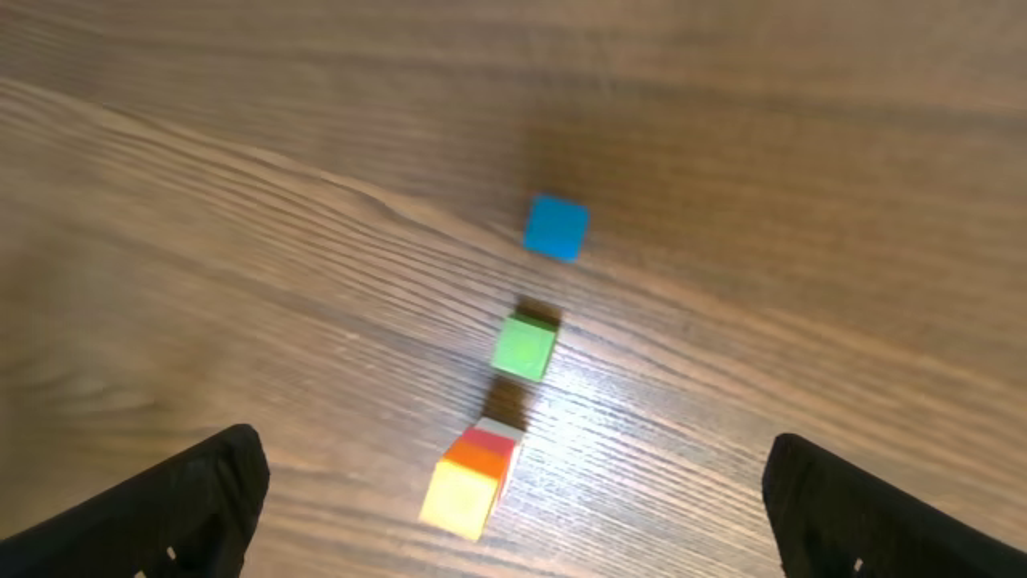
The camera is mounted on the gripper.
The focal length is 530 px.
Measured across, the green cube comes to 1 inch.
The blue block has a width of 1 inch.
